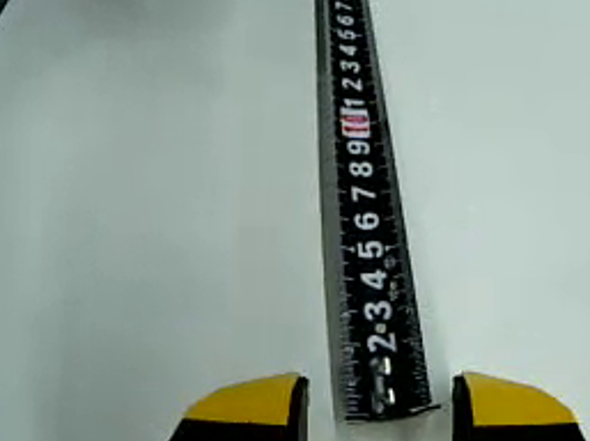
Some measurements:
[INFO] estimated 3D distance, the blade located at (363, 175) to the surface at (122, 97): 12.0 cm
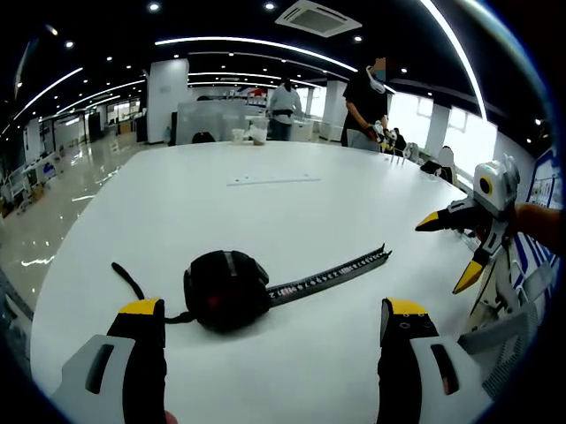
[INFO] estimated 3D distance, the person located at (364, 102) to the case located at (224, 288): 170.3 cm
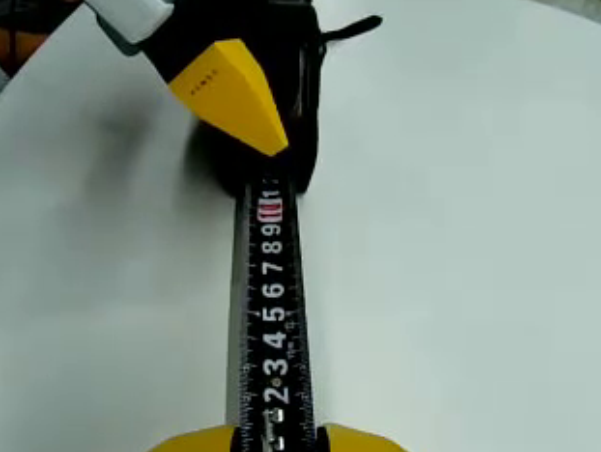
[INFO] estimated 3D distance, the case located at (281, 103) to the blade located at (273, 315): 8.7 cm
